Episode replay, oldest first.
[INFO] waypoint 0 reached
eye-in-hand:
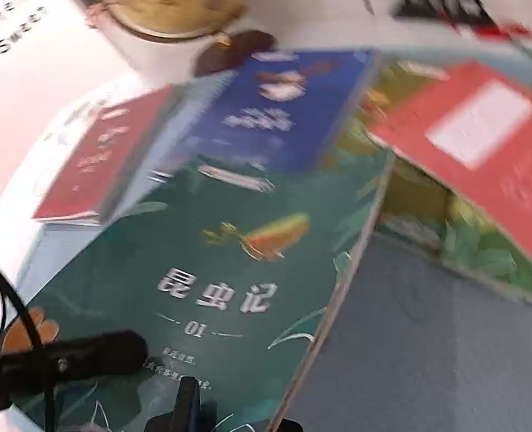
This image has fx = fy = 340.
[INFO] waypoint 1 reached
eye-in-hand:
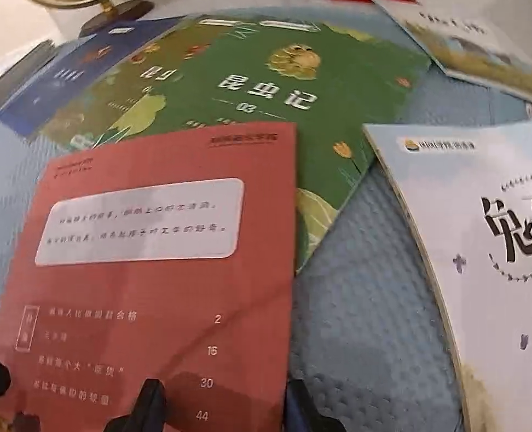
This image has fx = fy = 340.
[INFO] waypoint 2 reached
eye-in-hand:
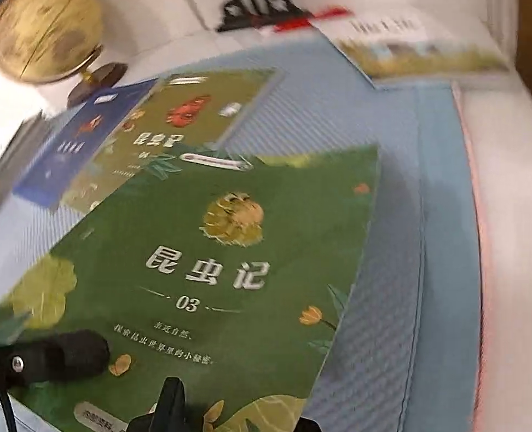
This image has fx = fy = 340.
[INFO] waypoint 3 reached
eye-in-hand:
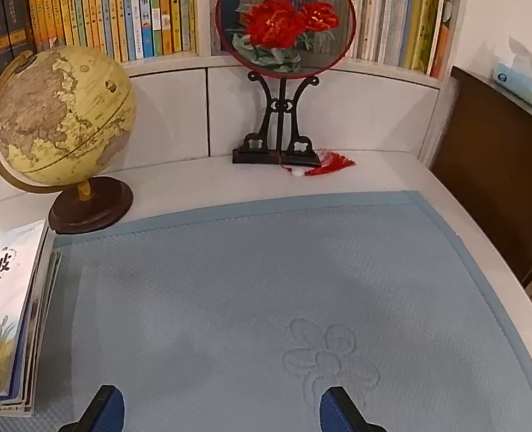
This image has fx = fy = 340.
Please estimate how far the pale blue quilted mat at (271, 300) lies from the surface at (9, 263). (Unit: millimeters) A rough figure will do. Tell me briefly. approx 292 millimetres
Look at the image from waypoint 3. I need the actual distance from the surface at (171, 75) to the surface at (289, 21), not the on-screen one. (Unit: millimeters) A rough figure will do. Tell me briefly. It comes to 195 millimetres.
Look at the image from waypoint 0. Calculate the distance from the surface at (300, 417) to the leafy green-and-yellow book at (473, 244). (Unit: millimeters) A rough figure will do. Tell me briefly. Roughly 143 millimetres in a straight line.
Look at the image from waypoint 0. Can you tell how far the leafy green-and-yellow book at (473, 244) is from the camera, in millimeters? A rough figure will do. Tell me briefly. About 175 millimetres from the camera.
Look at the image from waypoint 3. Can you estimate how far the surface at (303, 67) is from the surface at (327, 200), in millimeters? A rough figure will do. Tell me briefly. I get 212 millimetres.
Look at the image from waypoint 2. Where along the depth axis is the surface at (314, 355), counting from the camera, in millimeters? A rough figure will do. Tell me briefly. Approximately 120 millimetres.
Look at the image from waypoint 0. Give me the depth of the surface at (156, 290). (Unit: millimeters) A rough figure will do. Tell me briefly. The depth is 165 millimetres.
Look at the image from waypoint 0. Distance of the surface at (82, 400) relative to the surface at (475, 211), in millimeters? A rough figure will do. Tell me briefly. ~240 millimetres
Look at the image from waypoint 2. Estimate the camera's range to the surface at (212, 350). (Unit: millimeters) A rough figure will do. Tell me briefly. That's 127 millimetres.
